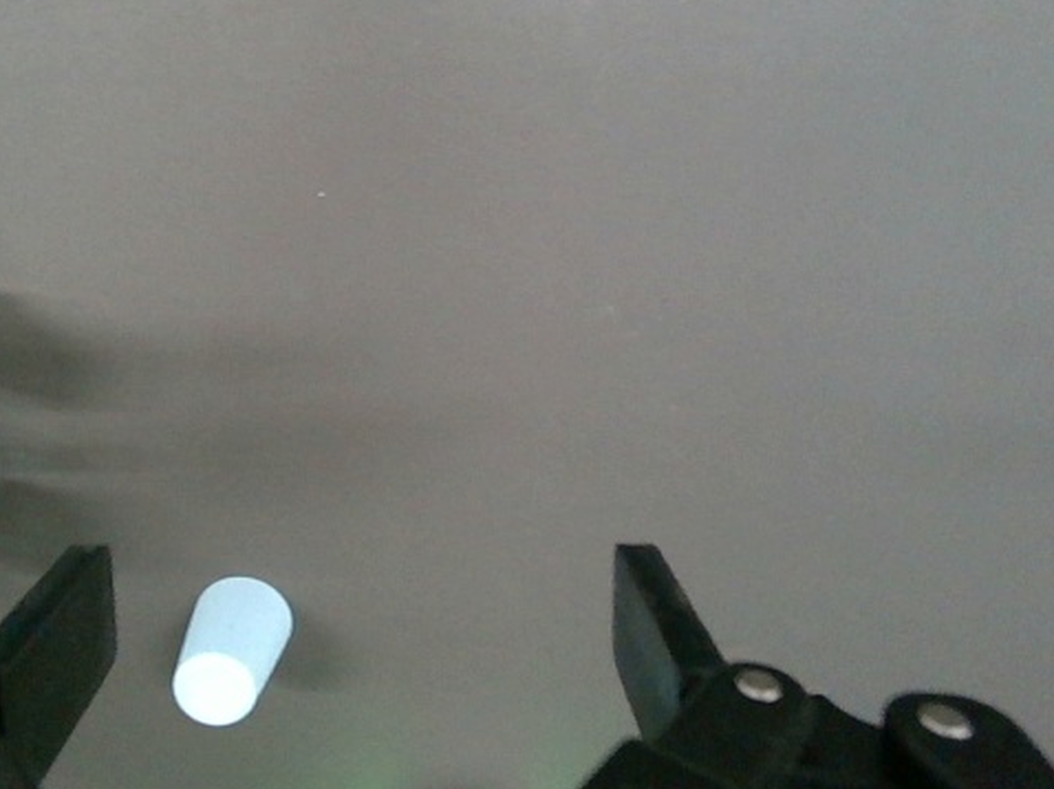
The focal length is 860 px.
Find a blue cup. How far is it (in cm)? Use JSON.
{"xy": [232, 649], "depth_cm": 58.6}
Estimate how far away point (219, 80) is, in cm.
57.6
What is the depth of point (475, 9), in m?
0.558
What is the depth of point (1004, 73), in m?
0.552
